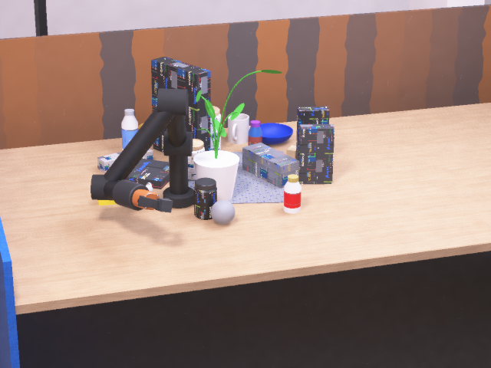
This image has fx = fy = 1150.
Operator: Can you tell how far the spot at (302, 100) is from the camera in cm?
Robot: 402
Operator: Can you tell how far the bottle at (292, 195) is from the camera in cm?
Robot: 319
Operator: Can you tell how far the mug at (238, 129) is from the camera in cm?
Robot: 367
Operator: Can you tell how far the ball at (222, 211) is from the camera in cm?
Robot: 310
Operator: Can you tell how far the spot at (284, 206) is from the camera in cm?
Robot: 322
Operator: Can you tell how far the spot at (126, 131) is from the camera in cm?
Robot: 357
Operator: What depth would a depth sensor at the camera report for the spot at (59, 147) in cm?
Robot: 365
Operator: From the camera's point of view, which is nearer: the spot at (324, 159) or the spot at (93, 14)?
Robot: spot at (324, 159)
